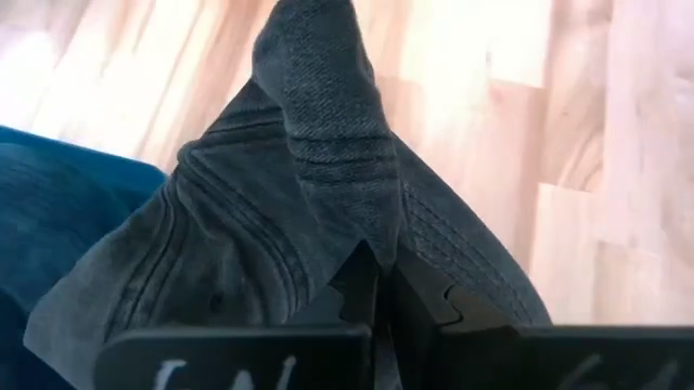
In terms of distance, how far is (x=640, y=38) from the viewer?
30.1 cm

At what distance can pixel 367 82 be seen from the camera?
0.344ft

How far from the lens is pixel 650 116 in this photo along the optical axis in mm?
283

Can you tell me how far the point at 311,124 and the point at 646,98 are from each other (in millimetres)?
321

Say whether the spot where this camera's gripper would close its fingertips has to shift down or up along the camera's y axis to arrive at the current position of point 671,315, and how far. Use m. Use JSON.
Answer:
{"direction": "down", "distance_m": 0.064}

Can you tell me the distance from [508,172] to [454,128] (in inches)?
2.10

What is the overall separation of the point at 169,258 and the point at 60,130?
0.215 meters

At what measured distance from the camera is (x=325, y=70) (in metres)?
0.103

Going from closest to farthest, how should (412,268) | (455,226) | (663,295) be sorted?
(412,268) → (455,226) → (663,295)

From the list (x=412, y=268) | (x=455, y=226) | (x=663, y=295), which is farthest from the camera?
(x=663, y=295)

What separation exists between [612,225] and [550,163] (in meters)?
0.064

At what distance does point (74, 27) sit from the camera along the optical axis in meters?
0.292

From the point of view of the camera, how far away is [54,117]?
271 mm

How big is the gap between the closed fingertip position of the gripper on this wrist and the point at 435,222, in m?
0.027

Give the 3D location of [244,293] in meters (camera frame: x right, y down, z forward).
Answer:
(-0.040, 0.036, 0.133)

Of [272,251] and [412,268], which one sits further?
[272,251]

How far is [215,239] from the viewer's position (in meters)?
0.136

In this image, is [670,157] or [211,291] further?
[670,157]

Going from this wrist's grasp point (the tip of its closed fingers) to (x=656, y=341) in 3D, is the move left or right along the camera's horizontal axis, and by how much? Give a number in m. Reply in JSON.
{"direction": "right", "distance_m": 0.021}

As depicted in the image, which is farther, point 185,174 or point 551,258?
point 551,258

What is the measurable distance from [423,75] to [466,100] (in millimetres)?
41

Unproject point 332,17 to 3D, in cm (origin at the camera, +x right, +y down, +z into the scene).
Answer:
(-0.5, -5.3, 10.2)

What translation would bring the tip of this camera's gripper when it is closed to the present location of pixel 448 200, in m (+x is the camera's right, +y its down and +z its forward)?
(0.026, -0.018, 0.020)

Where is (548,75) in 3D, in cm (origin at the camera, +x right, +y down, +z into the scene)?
(16.5, -10.3, 29.1)

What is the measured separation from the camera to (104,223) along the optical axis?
20.5 centimetres

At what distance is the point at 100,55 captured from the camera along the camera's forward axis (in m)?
0.285

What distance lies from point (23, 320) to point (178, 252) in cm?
9.7
